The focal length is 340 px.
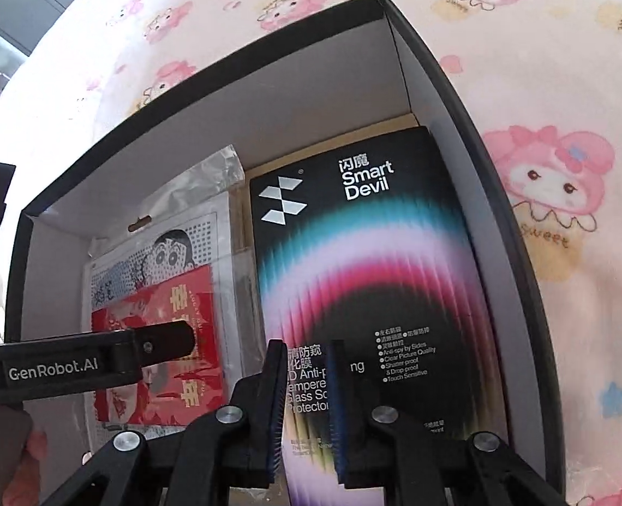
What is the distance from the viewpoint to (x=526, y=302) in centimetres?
7.2

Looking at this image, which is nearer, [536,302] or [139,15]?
[536,302]

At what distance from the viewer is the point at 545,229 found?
0.140 meters

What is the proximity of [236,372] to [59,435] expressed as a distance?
6.65 inches

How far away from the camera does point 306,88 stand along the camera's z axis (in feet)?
0.524

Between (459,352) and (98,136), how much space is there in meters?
0.408

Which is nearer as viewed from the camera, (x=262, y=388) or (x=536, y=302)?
(x=536, y=302)

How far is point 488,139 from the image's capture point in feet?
0.555

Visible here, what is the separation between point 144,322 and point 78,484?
5.90 inches

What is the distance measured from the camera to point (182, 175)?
204 millimetres

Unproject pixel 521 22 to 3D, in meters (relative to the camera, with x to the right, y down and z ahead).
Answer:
(0.155, -0.171, 0.168)

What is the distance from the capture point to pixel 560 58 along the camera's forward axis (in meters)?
0.148

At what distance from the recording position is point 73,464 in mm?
170

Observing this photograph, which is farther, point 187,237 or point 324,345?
point 187,237

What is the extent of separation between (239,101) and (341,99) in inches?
2.18

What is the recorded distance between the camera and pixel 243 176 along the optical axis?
19.7cm

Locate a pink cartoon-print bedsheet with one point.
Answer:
(581, 53)

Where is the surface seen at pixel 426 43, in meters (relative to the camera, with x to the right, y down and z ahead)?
(0.088, -0.159, 0.209)
